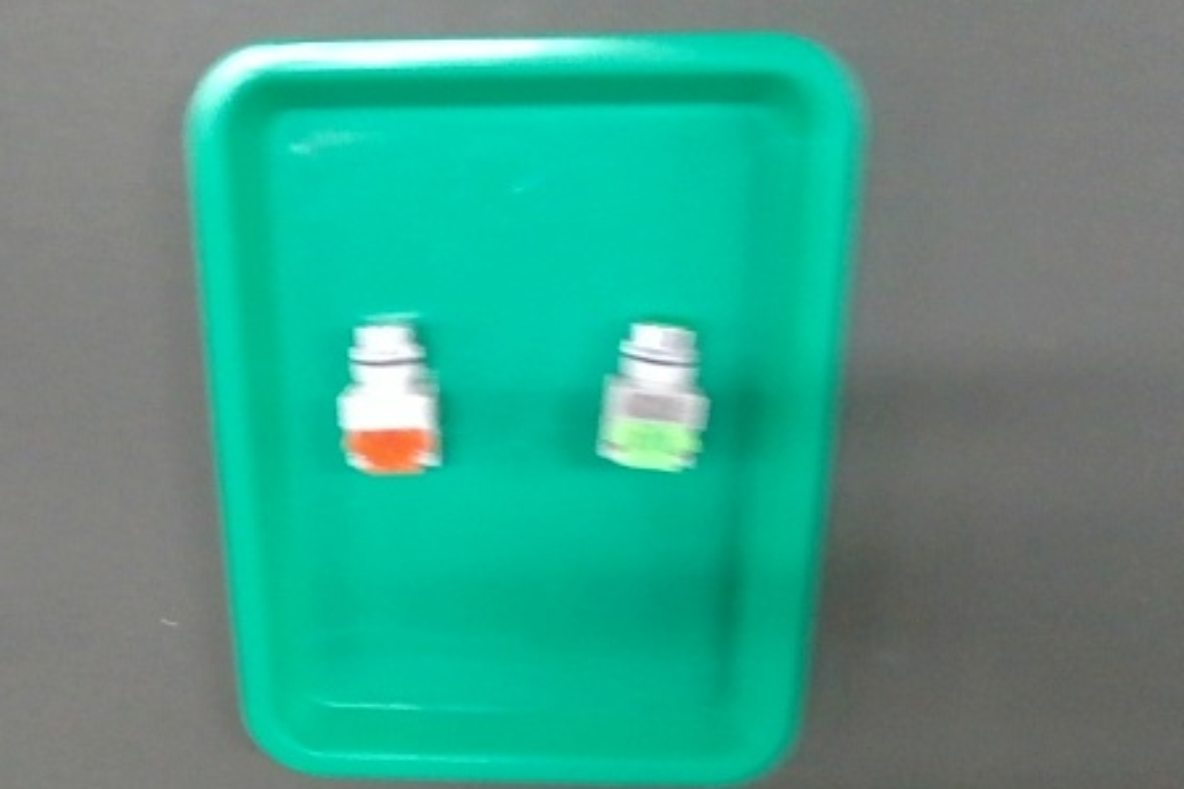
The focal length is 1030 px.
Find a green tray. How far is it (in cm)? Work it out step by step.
Location: (533, 610)
Endpoints: (524, 38), (524, 779)
Size in pixels = 779 - 38 = 741 px
Physical size ≈ 33.1 cm
Distance from the camera = focal length × physical size / size in pixels = 1030 × 33.1 / 741 = 46.0 cm
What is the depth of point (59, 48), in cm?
42.8
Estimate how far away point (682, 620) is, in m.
0.498
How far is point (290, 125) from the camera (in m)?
0.428
